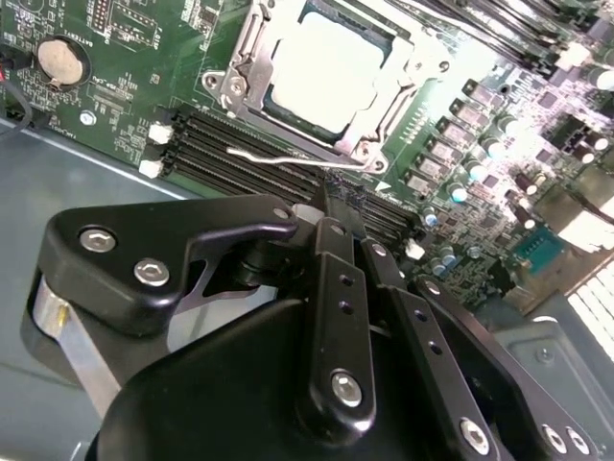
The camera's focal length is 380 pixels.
spatial distance the cpu cover seen at (240, 84) to the motherboard seen at (567, 133): 158 millimetres
the spot at (344, 339) distance from lens: 73 millimetres
nearer item, the spot at (287, 391) vs the locking lever seen at (303, 162): the spot at (287, 391)
the motherboard seen at (567, 133) camera distance: 181 millimetres
camera-to-cpu cover seen at (240, 84) distance: 177 millimetres
measured depth of the spot at (155, 405): 54 millimetres
the spot at (545, 284) z-depth: 213 millimetres
